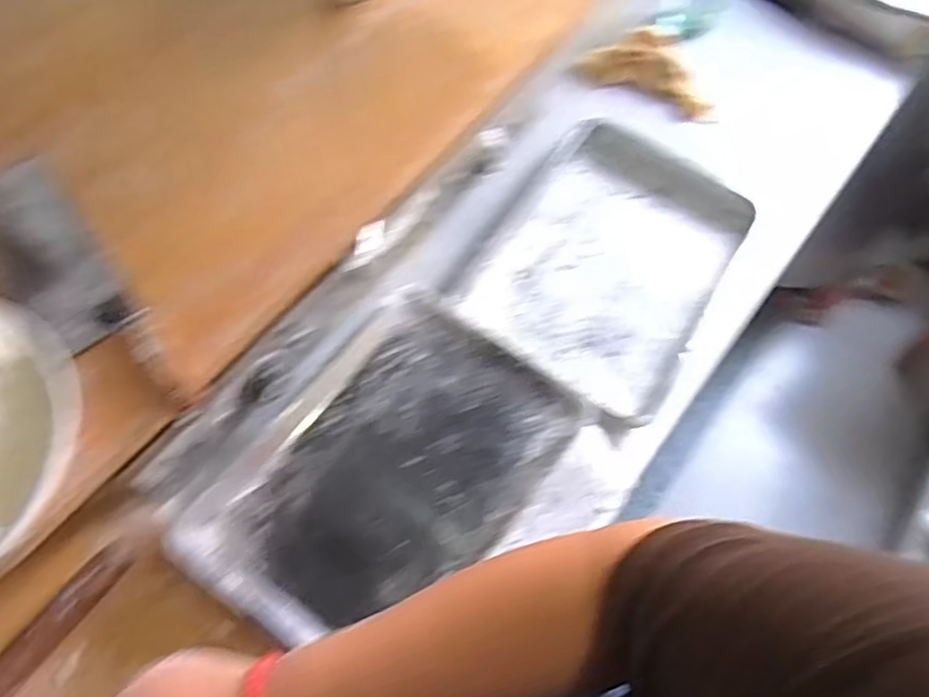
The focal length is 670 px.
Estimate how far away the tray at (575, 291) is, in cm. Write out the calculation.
Edges: (672, 154), (535, 373)
True span ≈ 32.7 cm
Apparent span = √((672 - 535)² + (373 - 154)²) = 258 px
Depth = focal length · true span / apparent span = 670 · 32.7 / 258 = 84.9 cm
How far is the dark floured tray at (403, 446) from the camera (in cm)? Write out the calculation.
Edges: (508, 354), (251, 620)
True span ≈ 34.6 cm
Apparent span = √((508 - 251)² + (620 - 354)²) = 370 px
Depth = focal length · true span / apparent span = 670 · 34.6 / 370 = 62.7 cm
